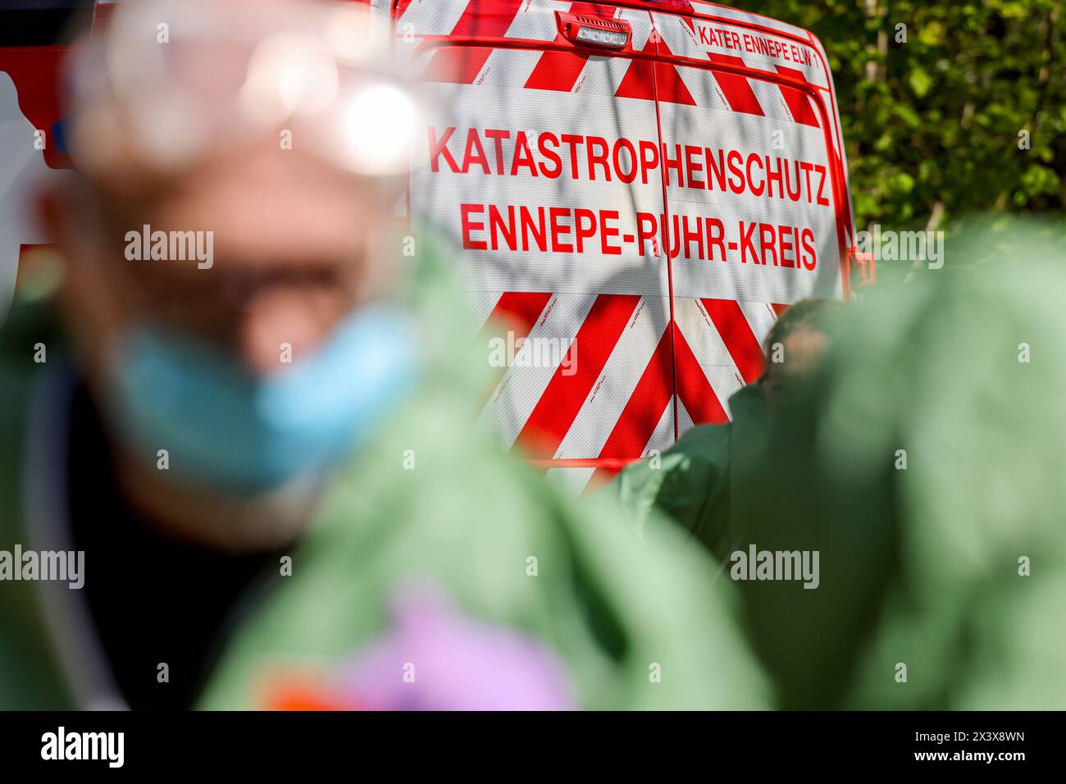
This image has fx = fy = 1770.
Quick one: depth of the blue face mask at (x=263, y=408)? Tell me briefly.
Looks like 88.3 cm.

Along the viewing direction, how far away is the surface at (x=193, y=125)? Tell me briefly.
It's about 85.3 cm away.

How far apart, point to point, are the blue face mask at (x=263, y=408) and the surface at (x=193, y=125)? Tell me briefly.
The distance is about 14.3 cm.

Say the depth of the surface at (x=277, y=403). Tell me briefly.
Roughly 88.0 cm.

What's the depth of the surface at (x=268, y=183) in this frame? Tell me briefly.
Its depth is about 85.2 cm.

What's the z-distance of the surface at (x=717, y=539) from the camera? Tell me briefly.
I'd say 97.1 cm.

